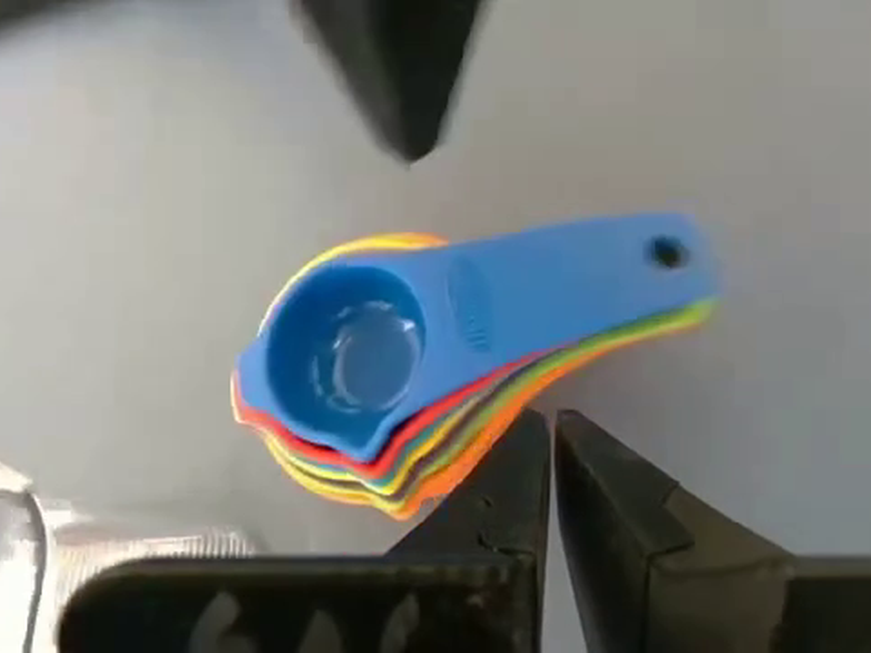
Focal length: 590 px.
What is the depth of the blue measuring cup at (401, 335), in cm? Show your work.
True size ~ 12.2 cm
Edges: (253, 406), (656, 214)
Size in the image = sqrt((656 - 253)**2 + (406 - 214)**2) = 446 px
Depth = focal length * true size / size in the image = 590 * 12.2 / 446 = 16.1 cm
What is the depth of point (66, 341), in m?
0.276
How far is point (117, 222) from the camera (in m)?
0.291
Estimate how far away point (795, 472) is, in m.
0.188
